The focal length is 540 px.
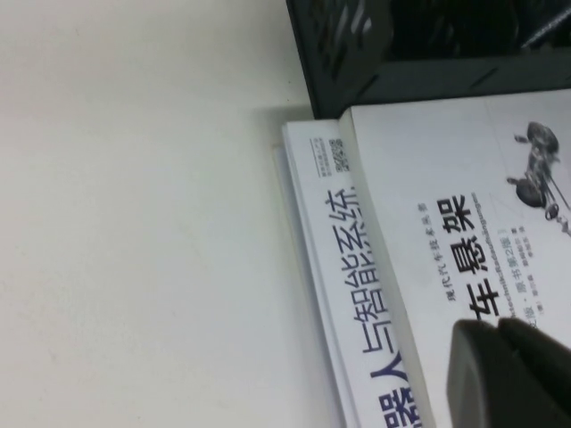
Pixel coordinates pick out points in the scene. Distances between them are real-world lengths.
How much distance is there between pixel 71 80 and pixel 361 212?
0.612 feet

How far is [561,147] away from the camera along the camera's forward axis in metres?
0.37

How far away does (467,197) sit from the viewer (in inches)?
13.14

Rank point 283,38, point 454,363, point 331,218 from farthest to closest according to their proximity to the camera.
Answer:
point 283,38
point 331,218
point 454,363

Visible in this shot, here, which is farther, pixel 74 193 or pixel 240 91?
pixel 240 91

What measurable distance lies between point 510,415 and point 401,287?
0.23 meters

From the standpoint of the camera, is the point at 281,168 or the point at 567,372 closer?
the point at 567,372

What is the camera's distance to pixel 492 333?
0.331 ft

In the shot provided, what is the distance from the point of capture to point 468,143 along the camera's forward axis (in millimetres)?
346

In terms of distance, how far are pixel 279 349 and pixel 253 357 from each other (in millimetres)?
16

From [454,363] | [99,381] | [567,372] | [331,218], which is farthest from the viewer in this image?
[331,218]

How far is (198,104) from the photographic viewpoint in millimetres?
338

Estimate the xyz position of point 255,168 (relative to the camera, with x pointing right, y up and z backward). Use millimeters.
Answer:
(-17, 34, -337)

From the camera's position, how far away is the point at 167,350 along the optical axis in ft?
0.95

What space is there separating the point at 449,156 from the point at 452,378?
9.74 inches

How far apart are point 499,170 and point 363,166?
0.313 feet

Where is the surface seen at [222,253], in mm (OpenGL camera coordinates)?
(-35, -19, -315)

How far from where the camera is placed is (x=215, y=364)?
0.969 feet

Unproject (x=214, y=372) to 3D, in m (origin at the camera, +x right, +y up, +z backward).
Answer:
(-0.037, -0.082, -0.294)

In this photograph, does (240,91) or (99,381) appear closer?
(99,381)

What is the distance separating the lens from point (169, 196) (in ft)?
1.03

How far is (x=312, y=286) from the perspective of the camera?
0.32 metres

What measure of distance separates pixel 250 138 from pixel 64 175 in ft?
0.37
